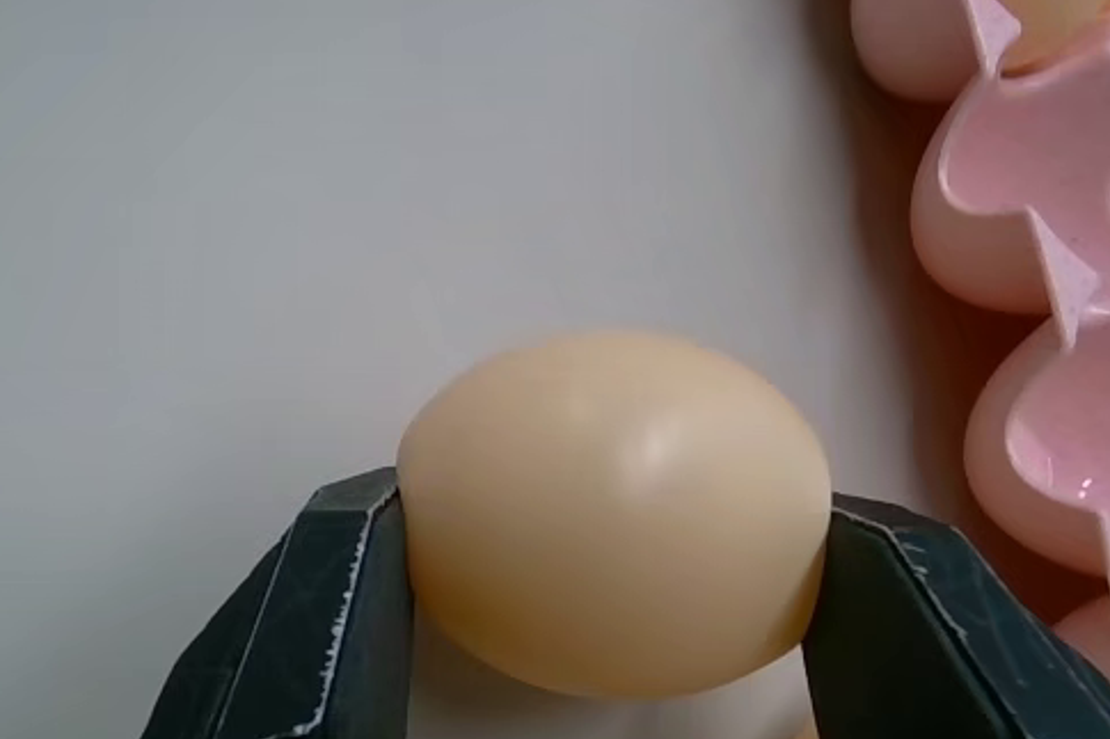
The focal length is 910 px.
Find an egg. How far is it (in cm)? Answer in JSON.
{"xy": [612, 511], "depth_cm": 8.0}
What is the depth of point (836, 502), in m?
0.092
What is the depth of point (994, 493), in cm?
14.8
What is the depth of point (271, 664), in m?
0.064
